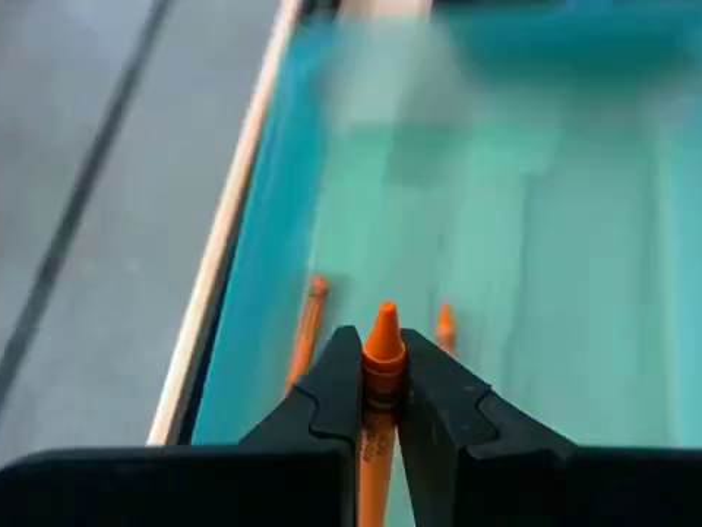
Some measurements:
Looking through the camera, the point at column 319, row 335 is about 23.9 cm away.
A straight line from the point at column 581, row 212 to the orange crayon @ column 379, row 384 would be 18.4 cm long.
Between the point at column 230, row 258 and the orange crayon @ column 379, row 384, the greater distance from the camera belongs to the point at column 230, row 258.
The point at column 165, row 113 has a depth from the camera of 147.5 cm.
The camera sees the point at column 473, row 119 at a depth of 26.2 cm.
